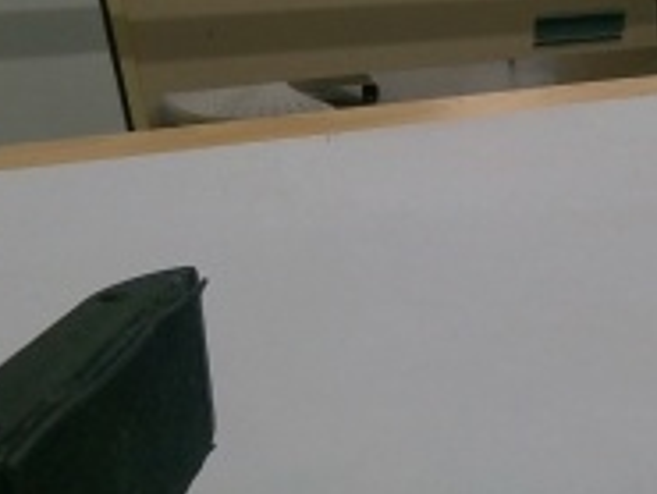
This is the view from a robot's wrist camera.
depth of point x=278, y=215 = 36 centimeters
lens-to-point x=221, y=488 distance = 22 centimeters
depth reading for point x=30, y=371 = 8 centimeters
